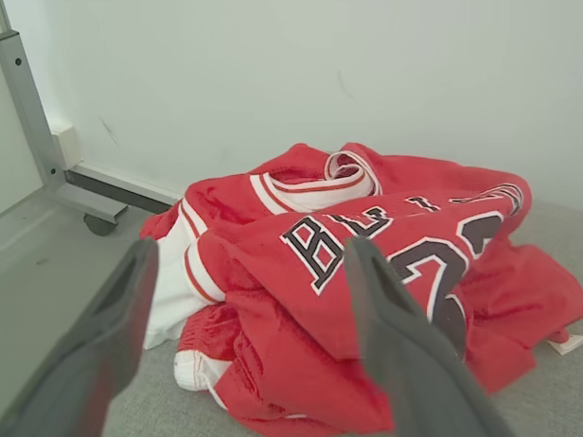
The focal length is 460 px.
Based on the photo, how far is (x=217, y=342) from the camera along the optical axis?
0.27 m

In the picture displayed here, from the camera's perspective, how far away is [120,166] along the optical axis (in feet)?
2.95

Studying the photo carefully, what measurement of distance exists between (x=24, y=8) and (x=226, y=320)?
80.5cm

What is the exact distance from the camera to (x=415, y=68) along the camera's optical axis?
1.951ft

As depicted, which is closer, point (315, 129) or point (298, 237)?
point (298, 237)

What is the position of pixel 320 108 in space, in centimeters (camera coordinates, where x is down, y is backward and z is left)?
(-15.7, -67.0, -3.9)

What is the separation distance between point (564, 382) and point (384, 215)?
0.512 feet

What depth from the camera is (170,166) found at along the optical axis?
33.19 inches

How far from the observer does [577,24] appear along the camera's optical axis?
510 mm

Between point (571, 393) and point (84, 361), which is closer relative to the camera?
point (84, 361)

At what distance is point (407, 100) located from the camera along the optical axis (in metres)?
0.62

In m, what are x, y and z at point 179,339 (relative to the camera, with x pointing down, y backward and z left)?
(0.074, -0.273, 0.069)

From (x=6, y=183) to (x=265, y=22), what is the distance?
52.6 cm

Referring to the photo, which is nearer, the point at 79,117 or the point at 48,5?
the point at 48,5

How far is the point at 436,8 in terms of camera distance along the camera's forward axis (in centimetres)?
55.3

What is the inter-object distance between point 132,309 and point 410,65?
58.2cm

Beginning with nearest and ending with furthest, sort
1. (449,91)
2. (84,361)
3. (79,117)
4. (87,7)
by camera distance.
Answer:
(84,361) < (449,91) < (87,7) < (79,117)

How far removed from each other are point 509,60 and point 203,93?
43.1cm

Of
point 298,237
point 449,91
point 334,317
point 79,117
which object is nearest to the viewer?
point 334,317

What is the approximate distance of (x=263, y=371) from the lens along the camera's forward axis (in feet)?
0.78

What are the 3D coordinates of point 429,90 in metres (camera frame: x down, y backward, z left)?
(-0.161, -0.602, -0.171)

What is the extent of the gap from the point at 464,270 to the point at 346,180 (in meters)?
0.14

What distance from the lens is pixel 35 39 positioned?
2.667ft
